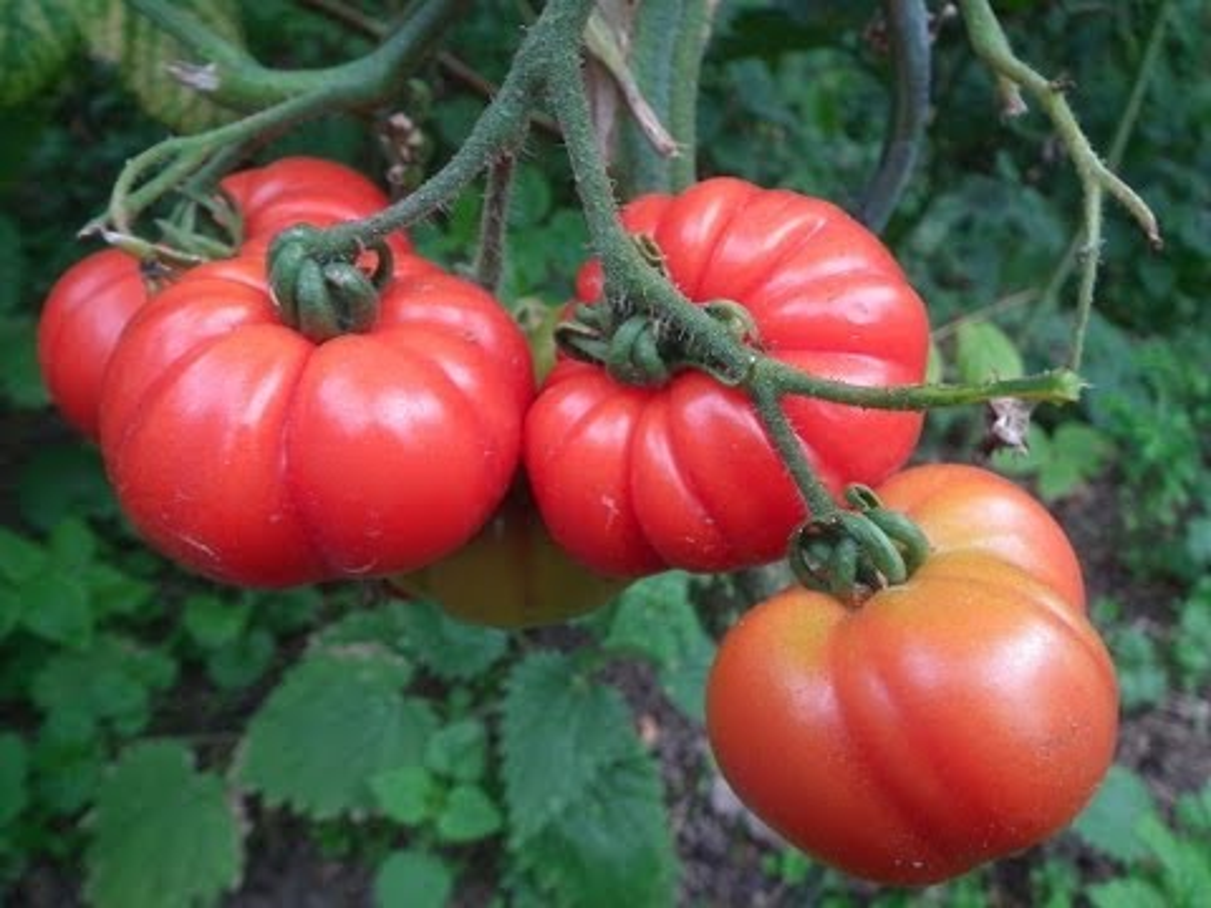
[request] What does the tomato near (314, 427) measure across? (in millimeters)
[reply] 91
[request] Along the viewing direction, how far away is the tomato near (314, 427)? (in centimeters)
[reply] 40.8
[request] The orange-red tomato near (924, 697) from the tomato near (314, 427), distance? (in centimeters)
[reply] 14.1
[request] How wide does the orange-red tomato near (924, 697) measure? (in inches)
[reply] 3.3
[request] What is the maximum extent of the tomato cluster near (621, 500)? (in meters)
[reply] 0.246
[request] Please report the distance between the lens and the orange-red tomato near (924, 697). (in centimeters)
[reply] 39.0
